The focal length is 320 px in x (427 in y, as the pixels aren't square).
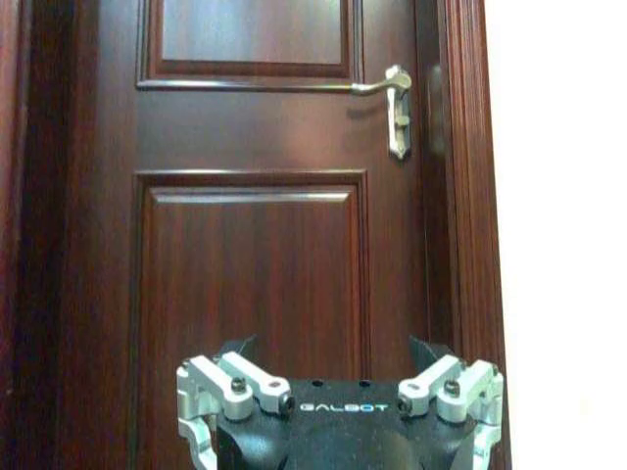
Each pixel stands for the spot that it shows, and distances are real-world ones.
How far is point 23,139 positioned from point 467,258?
0.729 metres

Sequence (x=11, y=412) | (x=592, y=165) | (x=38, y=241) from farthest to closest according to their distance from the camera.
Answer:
(x=592, y=165) → (x=38, y=241) → (x=11, y=412)

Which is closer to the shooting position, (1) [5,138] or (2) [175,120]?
(1) [5,138]

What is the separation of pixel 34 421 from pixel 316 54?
69.7 cm

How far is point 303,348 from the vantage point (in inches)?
24.18

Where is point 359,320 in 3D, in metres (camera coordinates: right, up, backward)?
(0.078, -0.119, -0.626)

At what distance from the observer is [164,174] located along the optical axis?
0.612m

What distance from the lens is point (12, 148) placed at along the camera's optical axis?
49.2 cm

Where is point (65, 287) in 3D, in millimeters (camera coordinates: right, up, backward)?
(-459, -65, -573)

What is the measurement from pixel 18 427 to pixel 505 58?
934mm

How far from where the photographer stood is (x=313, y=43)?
0.662 m

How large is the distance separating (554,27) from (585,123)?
0.147 m

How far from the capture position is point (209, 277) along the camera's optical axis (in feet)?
1.995

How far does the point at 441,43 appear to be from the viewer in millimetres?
579

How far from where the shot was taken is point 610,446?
1.788ft

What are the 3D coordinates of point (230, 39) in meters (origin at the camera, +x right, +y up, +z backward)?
(-0.180, 0.306, -0.649)

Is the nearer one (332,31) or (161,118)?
(161,118)

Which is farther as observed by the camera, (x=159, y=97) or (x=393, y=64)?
(x=393, y=64)

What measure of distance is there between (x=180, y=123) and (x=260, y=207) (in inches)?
7.78

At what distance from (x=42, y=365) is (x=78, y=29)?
0.474 m

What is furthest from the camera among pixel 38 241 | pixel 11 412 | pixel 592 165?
pixel 592 165

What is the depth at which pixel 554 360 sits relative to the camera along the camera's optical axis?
54.8cm

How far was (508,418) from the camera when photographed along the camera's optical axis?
499 millimetres
